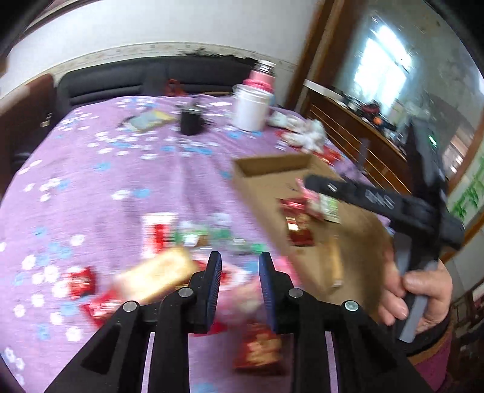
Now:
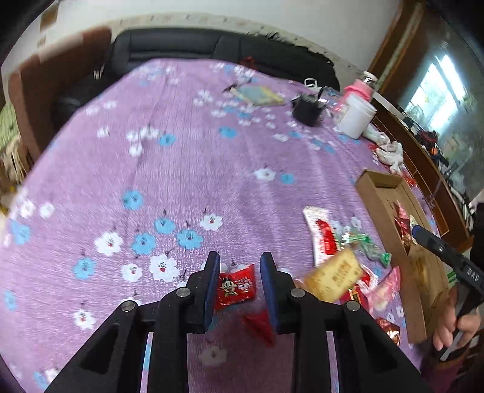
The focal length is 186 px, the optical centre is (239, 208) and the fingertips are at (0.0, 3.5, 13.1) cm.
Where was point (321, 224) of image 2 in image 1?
[156, 227]
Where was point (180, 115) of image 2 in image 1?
[76, 160]
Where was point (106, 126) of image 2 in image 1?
[31, 182]
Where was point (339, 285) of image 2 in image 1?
[159, 283]
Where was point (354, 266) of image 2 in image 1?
[183, 263]
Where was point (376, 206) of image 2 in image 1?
[247, 195]
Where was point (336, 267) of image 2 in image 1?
[155, 266]
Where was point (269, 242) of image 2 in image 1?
[111, 249]
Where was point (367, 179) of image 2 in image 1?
[237, 168]
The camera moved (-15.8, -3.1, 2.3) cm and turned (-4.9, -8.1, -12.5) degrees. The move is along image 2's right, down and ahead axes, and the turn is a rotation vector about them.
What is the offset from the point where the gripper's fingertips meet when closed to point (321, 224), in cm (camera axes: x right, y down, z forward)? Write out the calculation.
Match in image 1: (156, 227)
Lens distortion: too large to triangulate
Depth by eye: about 19.0 cm
Right of the camera: about 9.0 cm
Down from the camera: about 1.8 cm
Offset = (right, down, depth) - fingertips = (9.0, 1.8, 19.0) - (0.0, 3.5, 13.1) = (9.0, -1.7, 5.9) cm
Between the fingers? no
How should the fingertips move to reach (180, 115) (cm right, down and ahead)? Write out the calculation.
Match in image 1: (76, 160)
Lens distortion: too large to triangulate
Depth by eye: about 25.2 cm
Right of the camera: about -9.1 cm
Down from the camera: about -14.5 cm
Offset = (right, down, depth) - fingertips = (-9.1, -14.5, 25.2) - (0.0, 3.5, 13.1) = (-9.1, -18.0, 12.1) cm
Between the fingers? no
